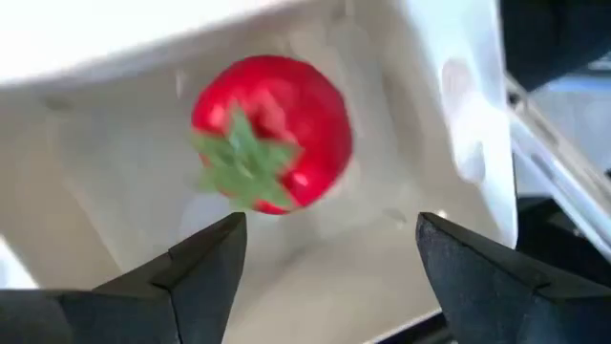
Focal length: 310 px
Operator: Please check if the fingers are aligned to the red tomato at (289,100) within 2cm.
a. No
b. Yes
Robot: a
